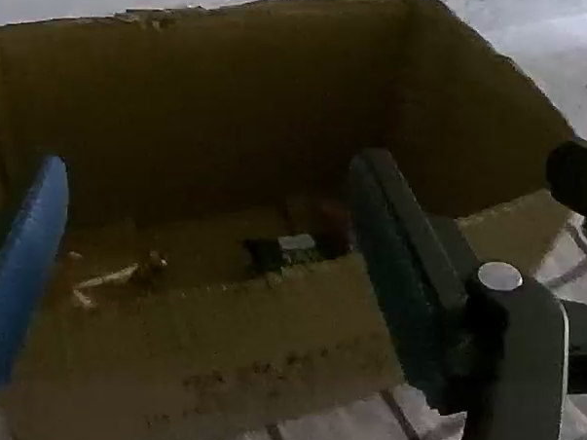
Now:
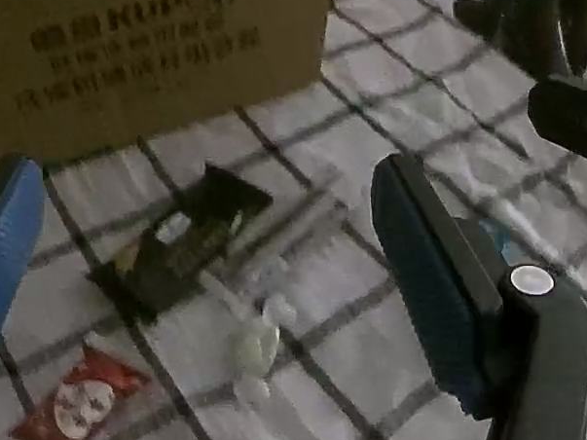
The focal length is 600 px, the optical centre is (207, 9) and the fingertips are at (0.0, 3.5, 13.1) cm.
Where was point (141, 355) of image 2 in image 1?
out of view
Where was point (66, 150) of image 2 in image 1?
[184, 439]
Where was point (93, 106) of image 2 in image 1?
[232, 413]
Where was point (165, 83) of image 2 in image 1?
[321, 389]
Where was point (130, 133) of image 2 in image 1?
[263, 422]
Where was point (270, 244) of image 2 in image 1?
out of view
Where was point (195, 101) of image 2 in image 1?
[343, 390]
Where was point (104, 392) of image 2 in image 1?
out of view
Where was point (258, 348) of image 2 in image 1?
out of view
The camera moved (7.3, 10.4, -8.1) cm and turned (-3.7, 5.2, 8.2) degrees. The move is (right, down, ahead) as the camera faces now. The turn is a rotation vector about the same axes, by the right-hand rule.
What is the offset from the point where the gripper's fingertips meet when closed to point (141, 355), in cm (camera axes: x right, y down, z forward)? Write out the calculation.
Same point in image 1: out of view, so can't triangulate
Depth ~ 22.3 cm
Right of the camera ~ -2.8 cm
Down from the camera ~ 14.7 cm
From the fingertips = (right, down, depth) - fingertips = (-2.8, 14.7, 22.3) - (0.0, 3.5, 13.1) = (-2.8, 11.2, 9.2) cm
Between the fingers? no
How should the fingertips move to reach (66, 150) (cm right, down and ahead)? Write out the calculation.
Same point in image 1: (184, 439)
Lens distortion: too large to triangulate
Depth ~ 31.3 cm
Right of the camera ~ -7.6 cm
Down from the camera ~ 7.7 cm
From the fingertips = (right, down, depth) - fingertips = (-7.6, 7.7, 31.3) - (0.0, 3.5, 13.1) = (-7.6, 4.2, 18.2) cm
Between the fingers? no
